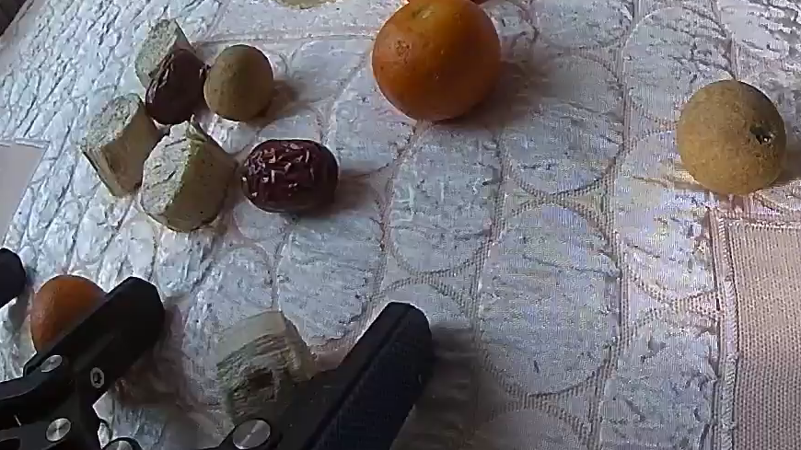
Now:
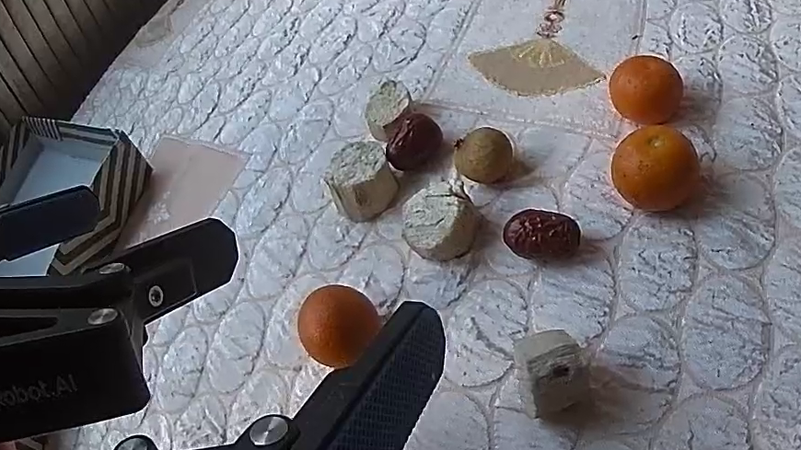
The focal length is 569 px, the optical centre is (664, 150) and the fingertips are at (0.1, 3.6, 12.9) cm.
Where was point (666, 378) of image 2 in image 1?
[453, 382]
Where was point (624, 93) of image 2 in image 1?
out of view
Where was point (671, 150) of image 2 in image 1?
[444, 20]
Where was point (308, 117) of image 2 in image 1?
[99, 86]
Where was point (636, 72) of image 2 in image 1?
out of view
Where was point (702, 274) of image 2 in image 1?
[509, 206]
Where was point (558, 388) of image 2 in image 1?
[263, 405]
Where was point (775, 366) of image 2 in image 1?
[632, 348]
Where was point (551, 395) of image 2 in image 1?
[255, 417]
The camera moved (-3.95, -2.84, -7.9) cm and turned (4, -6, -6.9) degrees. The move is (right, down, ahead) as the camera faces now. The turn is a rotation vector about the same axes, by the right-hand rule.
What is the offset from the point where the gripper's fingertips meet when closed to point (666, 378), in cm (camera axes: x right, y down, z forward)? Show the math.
Match in image 1: (453, 382)
Lens distortion: too large to triangulate
Depth ≈ 18.5 cm
Right of the camera ≈ 0.1 cm
Down from the camera ≈ 7.9 cm
Offset = (right, down, depth) − fingertips = (0.1, 7.9, 18.5) − (0.1, 3.6, 12.9) = (0.0, 4.3, 5.6) cm
If I closed now, would that point be between the fingertips? no
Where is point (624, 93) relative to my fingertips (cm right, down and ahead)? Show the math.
Match in image 1: out of view, so can't triangulate
Depth ≈ 24.7 cm
Right of the camera = (x − centre x) × depth / focal length = (624 − 664) × 24.7 / 569 = -1.7 cm
Down from the camera = (y − centre y) × depth / focal length = (93 − 150) × 24.7 / 569 = -2.5 cm
Offset = (right, down, depth) − fingertips = (-1.7, -2.5, 24.7) − (0.1, 3.6, 12.9) = (-1.8, -6.1, 11.8) cm
If I closed now, would that point be between the fingertips? no
